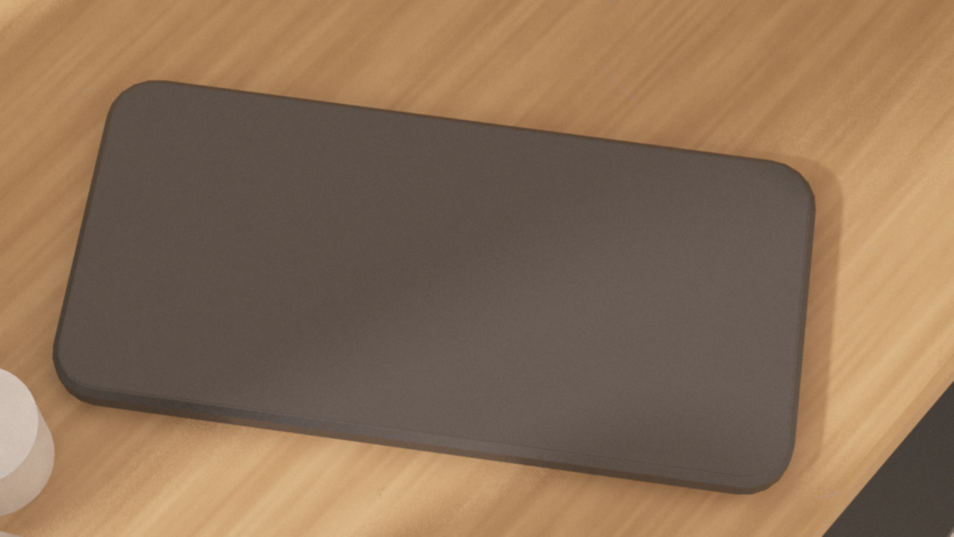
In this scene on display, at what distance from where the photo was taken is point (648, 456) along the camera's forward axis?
1.549ft

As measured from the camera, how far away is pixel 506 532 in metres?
0.474

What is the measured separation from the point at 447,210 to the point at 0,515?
0.384ft

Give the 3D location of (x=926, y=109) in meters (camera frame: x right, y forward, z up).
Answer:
(0.104, 0.515, 0.037)

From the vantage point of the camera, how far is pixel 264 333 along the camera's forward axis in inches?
18.99

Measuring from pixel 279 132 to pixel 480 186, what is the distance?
0.047 m

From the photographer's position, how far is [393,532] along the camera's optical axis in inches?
18.64

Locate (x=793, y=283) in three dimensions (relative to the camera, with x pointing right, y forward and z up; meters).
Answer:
(0.069, 0.488, -0.003)

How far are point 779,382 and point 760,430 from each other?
12mm

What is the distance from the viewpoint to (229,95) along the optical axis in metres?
0.505

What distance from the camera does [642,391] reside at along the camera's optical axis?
0.478 meters

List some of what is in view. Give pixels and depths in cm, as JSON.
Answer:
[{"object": "phone", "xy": [442, 286], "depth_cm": 48.7}]

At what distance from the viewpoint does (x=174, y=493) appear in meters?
0.476

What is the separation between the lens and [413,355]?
481 mm

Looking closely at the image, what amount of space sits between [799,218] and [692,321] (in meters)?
0.035
